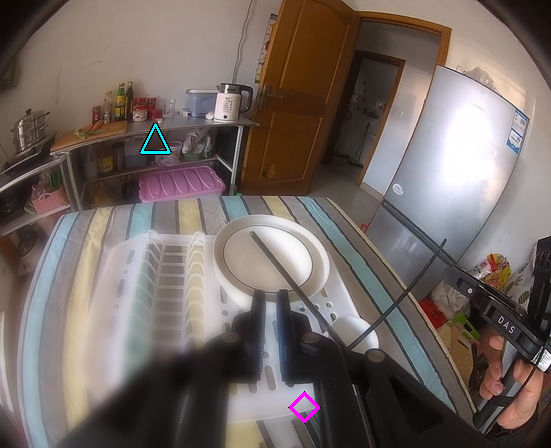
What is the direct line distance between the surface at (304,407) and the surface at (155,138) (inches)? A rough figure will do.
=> 62 inches
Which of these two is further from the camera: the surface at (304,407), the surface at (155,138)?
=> the surface at (155,138)
